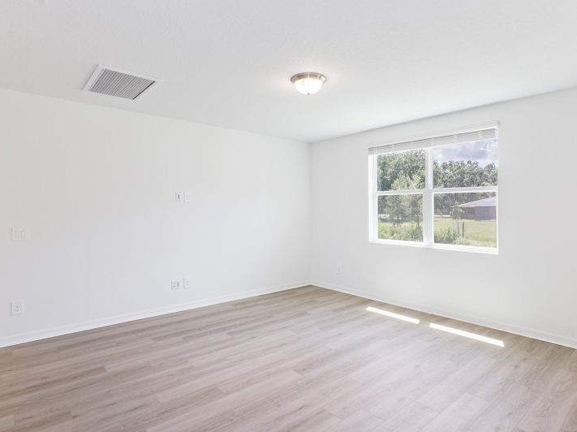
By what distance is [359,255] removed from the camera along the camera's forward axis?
5123mm

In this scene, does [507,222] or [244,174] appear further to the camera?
[244,174]

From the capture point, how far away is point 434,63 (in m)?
2.66

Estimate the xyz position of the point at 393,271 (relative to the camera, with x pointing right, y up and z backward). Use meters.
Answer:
(1.47, -0.78, -4.69)

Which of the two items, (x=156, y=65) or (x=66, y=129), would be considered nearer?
(x=156, y=65)

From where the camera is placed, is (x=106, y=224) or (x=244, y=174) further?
(x=244, y=174)

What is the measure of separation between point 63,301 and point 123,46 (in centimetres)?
273

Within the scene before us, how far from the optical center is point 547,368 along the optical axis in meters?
2.75

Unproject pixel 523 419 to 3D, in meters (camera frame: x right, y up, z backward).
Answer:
(1.48, -1.28, -2.10)

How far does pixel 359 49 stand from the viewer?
2437 mm

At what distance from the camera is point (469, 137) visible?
3905 millimetres

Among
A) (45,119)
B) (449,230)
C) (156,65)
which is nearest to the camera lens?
(156,65)

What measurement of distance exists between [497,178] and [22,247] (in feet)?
16.6

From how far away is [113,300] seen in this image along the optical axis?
3941 mm

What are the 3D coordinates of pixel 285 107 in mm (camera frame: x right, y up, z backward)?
(-35, 1236, -3836)

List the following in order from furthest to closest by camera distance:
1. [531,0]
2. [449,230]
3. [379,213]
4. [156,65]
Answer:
1. [379,213]
2. [449,230]
3. [156,65]
4. [531,0]

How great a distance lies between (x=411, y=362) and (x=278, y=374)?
117 centimetres

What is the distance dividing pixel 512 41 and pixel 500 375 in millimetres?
2512

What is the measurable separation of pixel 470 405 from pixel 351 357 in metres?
1.01

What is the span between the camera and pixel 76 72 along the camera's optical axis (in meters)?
2.88

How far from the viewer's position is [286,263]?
5608 millimetres

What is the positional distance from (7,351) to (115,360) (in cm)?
111

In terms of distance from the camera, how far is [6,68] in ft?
9.27
